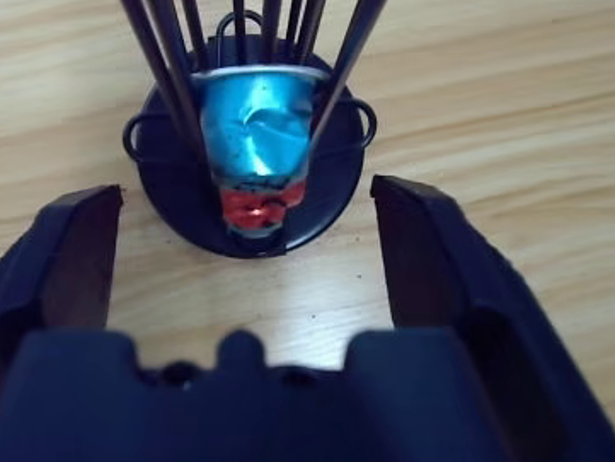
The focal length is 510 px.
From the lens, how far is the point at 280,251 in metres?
0.239

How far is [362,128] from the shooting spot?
0.827ft

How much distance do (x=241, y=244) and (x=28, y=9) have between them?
0.540 feet

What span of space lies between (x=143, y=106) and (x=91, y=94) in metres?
0.030

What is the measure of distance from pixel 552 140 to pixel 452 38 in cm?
7.1

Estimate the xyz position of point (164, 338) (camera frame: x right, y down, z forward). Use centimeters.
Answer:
(-6.7, 5.1, 23.4)

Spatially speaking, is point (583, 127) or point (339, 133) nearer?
point (339, 133)

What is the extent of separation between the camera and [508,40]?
270 millimetres

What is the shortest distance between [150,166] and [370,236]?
0.111m

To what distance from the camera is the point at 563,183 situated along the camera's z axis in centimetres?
26.6

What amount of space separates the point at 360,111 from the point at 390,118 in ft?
0.055

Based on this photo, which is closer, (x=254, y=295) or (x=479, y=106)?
(x=254, y=295)

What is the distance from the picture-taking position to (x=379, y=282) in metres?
0.249

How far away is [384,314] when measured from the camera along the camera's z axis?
0.814 feet

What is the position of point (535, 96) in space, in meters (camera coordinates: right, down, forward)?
(0.113, -0.068, 0.269)

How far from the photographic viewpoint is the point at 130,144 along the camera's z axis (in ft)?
0.767

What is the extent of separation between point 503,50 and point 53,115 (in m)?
0.229

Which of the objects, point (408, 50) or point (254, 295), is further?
point (408, 50)

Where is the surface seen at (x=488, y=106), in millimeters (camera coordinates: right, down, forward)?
(89, -62, 265)

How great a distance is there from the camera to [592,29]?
10.89 inches

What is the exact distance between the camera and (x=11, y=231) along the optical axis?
229 mm
